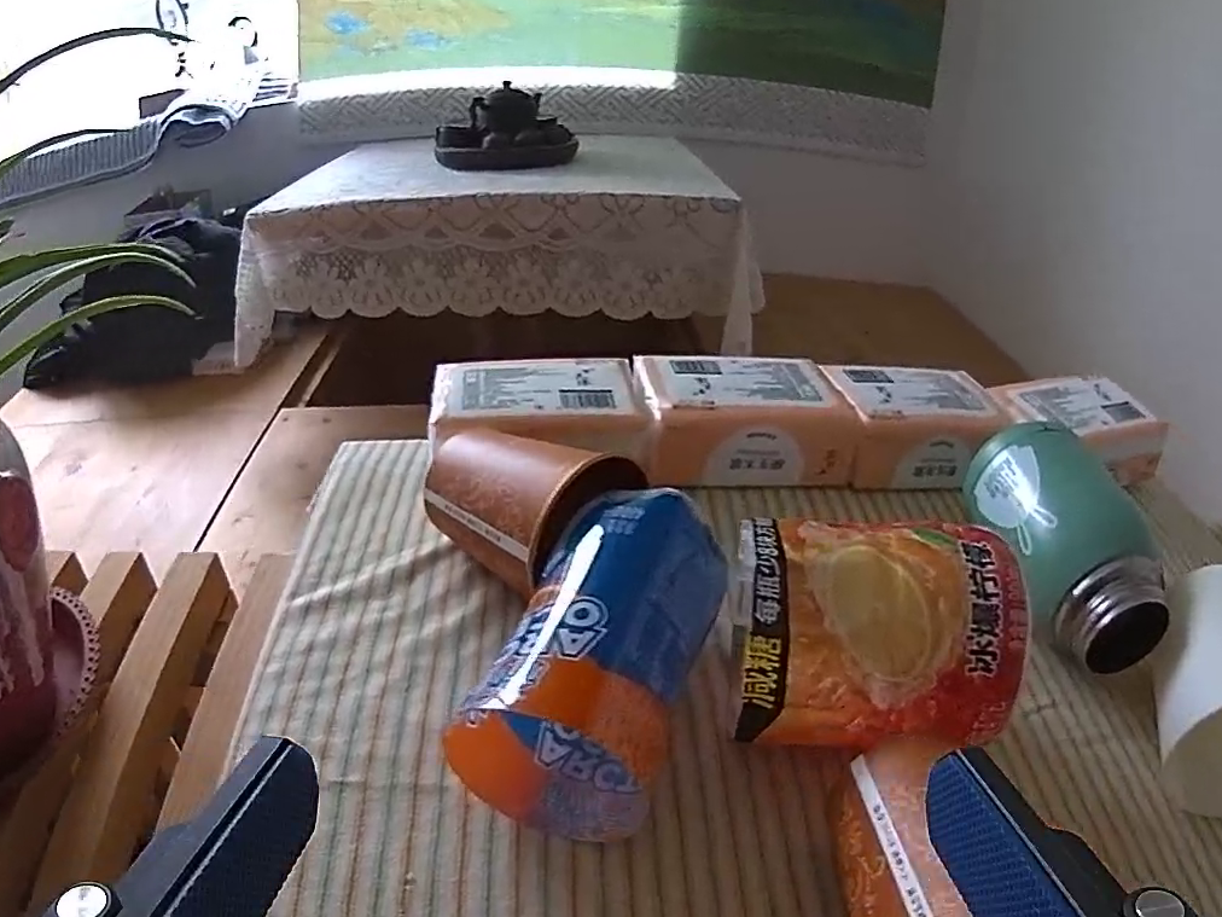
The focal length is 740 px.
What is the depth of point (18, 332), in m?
1.515
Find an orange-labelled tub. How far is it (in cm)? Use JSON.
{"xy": [886, 633], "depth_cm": 22.3}
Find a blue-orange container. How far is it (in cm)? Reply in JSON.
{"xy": [597, 669], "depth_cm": 21.6}
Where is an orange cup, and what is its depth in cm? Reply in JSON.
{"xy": [917, 911], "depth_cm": 16.2}
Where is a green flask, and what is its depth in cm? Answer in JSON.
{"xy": [1068, 537], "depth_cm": 28.8}
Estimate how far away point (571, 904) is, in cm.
21.6
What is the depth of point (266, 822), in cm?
8.8
